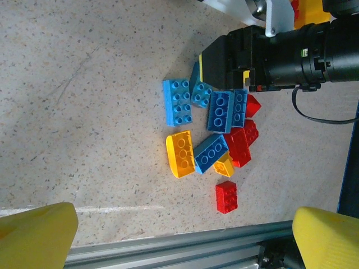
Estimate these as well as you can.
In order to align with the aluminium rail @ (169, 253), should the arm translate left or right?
left
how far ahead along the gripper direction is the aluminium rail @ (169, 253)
15.5 cm
